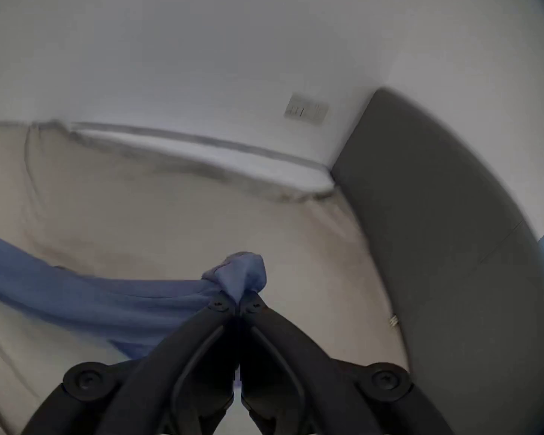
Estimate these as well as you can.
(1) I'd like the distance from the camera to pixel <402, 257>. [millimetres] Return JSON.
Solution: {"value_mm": 605}
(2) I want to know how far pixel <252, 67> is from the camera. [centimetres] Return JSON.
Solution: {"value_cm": 64.4}
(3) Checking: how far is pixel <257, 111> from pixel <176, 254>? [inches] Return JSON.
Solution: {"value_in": 25.1}
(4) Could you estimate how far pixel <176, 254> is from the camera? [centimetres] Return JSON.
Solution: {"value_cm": 46.2}
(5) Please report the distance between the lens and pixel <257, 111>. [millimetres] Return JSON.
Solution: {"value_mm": 791}
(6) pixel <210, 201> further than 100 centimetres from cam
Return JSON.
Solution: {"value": false}
